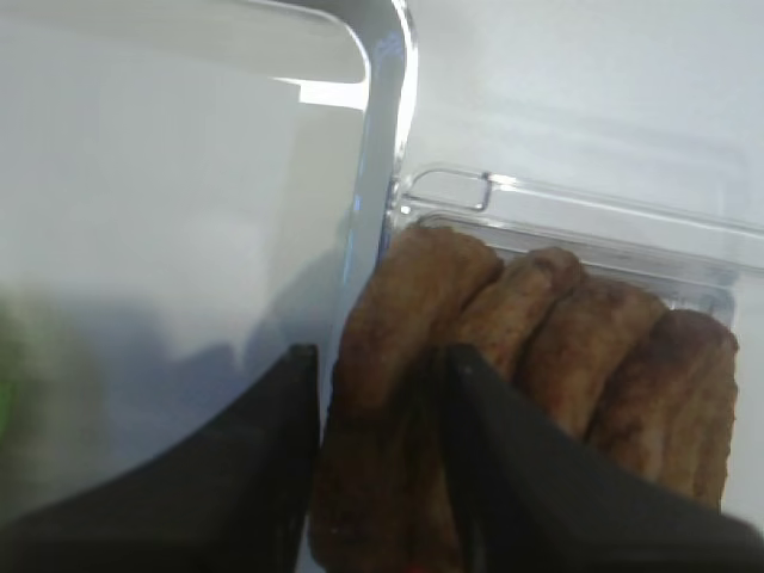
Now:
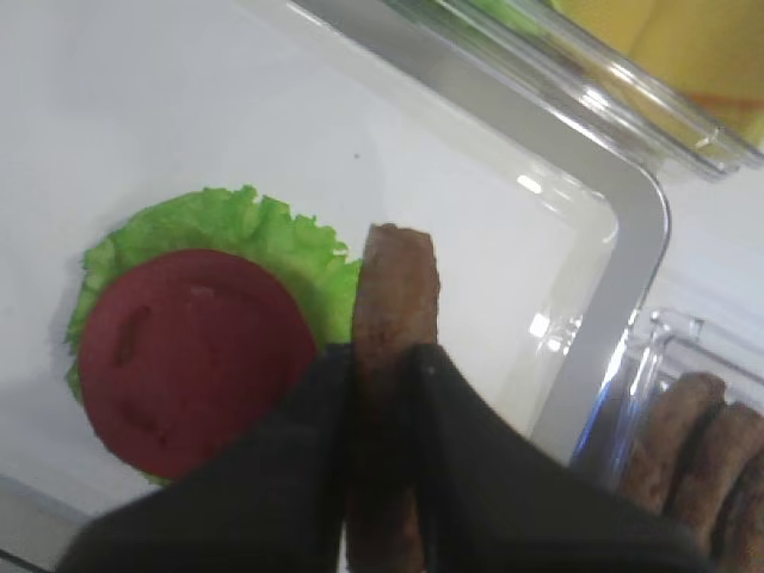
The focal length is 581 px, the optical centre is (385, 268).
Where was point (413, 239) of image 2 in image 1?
moved
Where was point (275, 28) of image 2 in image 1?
out of view
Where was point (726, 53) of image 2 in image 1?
out of view
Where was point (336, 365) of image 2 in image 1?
on the gripper
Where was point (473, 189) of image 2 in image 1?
[110, 74]
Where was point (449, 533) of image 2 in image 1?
on the gripper
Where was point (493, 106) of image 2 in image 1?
out of view
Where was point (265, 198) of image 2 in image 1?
out of view
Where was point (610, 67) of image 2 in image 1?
out of view
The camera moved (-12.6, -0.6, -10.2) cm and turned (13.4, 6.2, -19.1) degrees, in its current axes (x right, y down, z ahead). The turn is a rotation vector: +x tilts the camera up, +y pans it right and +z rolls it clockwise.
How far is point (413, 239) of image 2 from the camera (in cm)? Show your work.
In image 1: it moved, so can't triangulate
Depth by eye: about 13.5 cm
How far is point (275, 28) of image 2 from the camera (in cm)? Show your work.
In image 1: out of view, so can't triangulate
Depth by eye: about 26.7 cm
